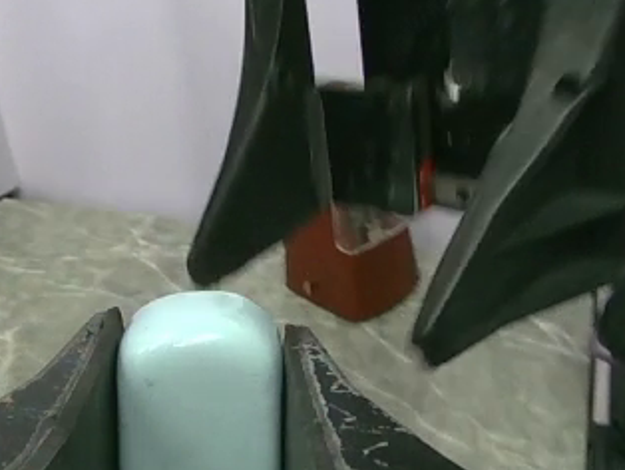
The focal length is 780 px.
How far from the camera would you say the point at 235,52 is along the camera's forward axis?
828 mm

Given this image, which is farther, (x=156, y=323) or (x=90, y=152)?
(x=90, y=152)

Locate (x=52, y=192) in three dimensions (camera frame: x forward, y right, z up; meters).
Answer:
(1.001, -0.342, 0.056)

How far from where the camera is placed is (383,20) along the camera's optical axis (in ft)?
0.92

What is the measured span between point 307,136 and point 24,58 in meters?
0.74

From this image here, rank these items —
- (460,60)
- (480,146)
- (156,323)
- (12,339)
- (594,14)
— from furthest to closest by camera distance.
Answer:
(12,339), (480,146), (460,60), (594,14), (156,323)

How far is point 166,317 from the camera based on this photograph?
0.12 metres

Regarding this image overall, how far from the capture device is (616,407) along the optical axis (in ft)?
1.80

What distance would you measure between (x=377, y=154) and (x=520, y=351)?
0.43m

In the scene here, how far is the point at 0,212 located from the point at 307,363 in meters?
0.91

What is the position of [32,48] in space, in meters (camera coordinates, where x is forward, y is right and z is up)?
(0.904, -0.333, 0.222)

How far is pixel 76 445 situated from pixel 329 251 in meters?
0.61

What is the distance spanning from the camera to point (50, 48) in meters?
0.90

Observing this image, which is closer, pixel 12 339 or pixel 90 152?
pixel 12 339

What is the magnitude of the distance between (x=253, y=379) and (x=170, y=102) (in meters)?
0.79

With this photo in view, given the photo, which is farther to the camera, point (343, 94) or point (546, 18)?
point (343, 94)

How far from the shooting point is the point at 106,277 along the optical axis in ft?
2.62

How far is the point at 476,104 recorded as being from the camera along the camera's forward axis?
0.27 meters

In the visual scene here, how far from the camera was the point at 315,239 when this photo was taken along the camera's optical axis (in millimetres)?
710

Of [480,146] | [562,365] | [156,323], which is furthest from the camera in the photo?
[562,365]

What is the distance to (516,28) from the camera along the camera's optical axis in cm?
24.1

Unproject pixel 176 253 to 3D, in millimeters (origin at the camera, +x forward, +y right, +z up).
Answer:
(833, -148, -20)

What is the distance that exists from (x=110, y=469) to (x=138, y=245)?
75.0cm
